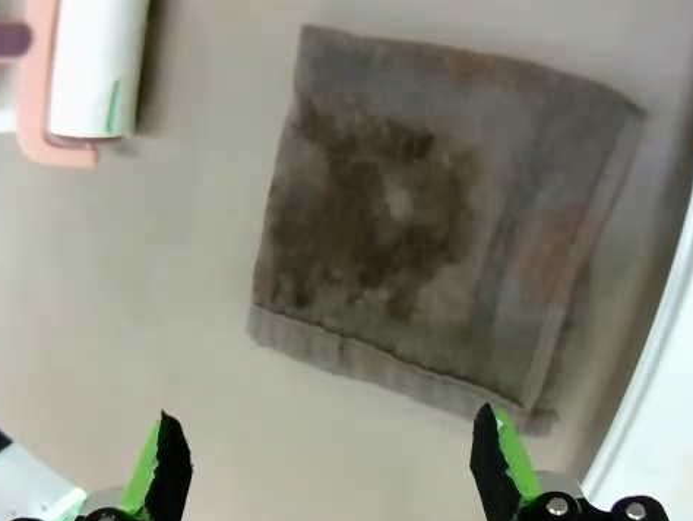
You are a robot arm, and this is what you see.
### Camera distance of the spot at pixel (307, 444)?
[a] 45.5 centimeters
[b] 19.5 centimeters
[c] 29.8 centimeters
c

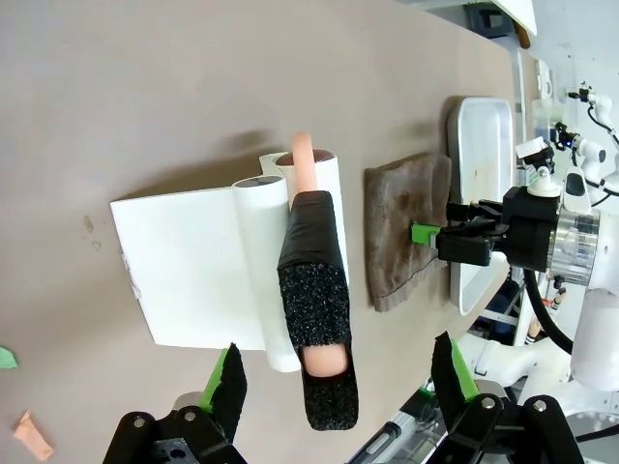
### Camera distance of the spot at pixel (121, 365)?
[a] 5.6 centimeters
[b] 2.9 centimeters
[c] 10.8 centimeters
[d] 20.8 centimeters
d

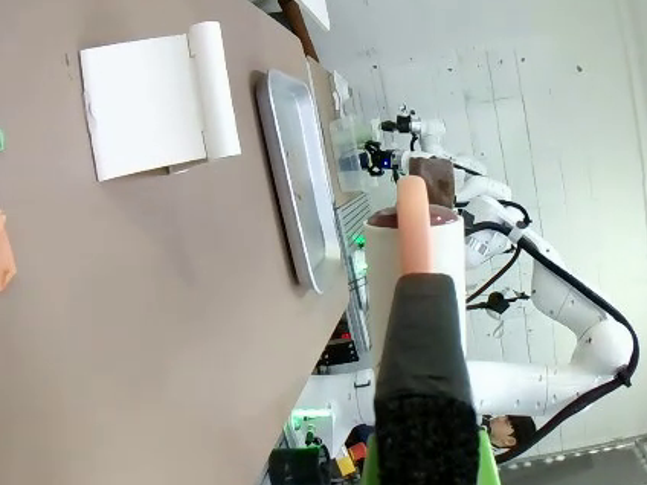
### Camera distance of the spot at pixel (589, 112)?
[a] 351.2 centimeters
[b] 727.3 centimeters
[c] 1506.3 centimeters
a

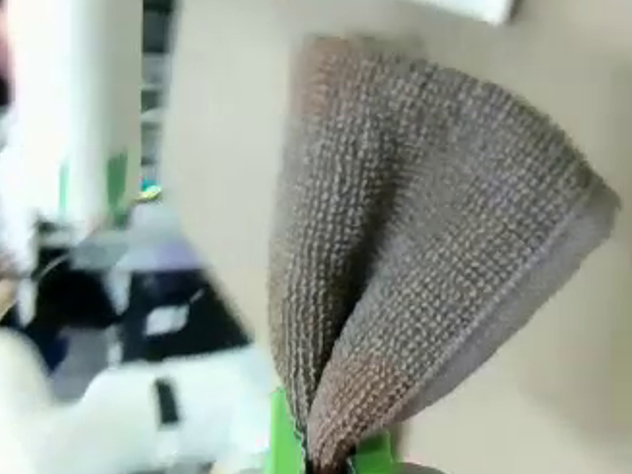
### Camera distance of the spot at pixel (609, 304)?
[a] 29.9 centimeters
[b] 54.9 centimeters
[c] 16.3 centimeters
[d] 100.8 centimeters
a

